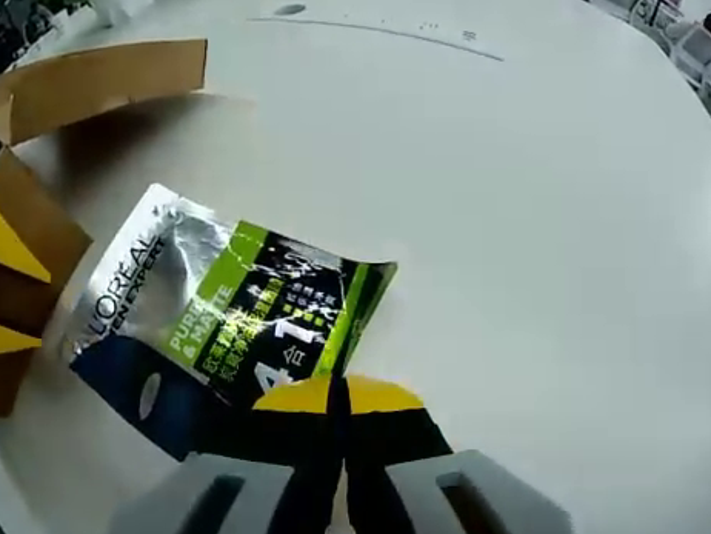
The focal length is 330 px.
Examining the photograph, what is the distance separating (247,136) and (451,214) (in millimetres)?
136

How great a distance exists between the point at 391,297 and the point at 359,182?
0.066 m

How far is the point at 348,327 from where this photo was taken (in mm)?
133

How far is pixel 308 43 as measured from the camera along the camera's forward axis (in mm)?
245

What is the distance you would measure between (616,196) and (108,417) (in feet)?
1.071

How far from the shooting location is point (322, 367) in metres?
0.126

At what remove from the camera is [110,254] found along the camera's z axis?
14.6cm

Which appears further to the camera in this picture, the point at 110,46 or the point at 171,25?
the point at 171,25

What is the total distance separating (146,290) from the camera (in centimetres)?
14.0

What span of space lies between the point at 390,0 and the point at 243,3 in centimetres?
20.8

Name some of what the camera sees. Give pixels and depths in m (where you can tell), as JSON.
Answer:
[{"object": "soft foil pouch", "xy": [237, 310], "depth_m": 0.137}, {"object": "round white table", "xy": [537, 179], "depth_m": 0.170}, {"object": "open brown cardboard box", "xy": [30, 102]}]

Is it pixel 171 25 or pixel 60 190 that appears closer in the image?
pixel 60 190

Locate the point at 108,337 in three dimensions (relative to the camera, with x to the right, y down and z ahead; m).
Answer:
(-0.124, 0.040, 0.128)

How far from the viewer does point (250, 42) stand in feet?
0.837

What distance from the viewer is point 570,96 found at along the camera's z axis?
213 mm

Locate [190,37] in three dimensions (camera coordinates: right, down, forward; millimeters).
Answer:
(-198, -272, 279)

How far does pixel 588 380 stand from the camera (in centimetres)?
11.9

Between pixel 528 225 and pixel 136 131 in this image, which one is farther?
pixel 136 131
